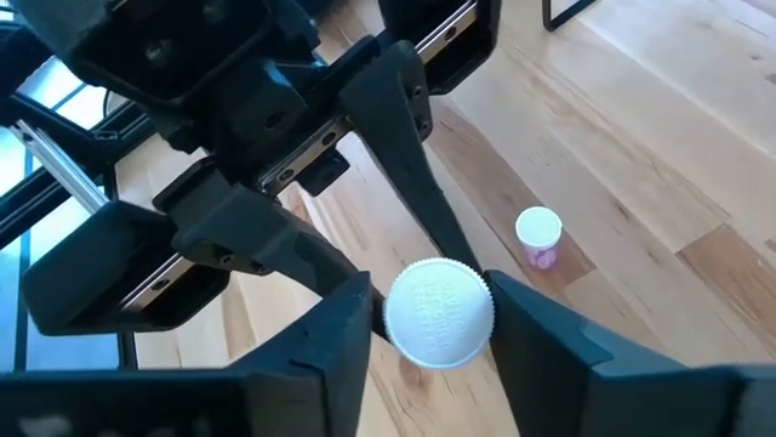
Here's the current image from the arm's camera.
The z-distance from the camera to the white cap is 9.6 centimetres.
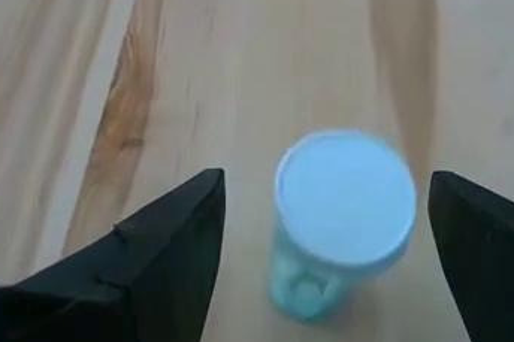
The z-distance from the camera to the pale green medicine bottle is 8.5 centimetres.
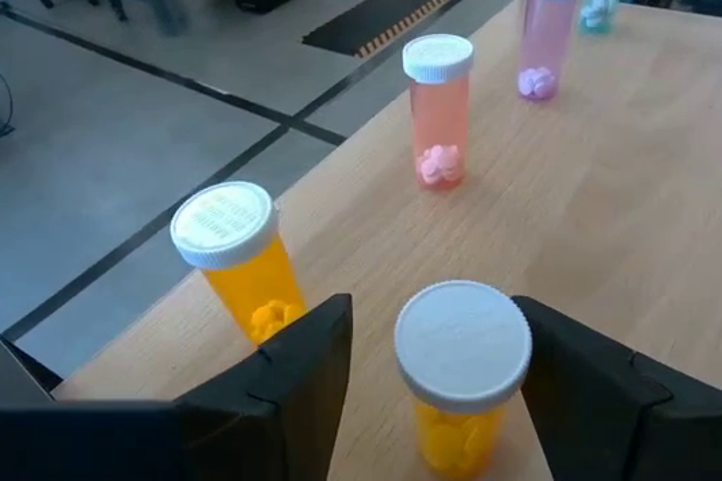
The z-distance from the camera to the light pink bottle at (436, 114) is 17.8 centimetres.
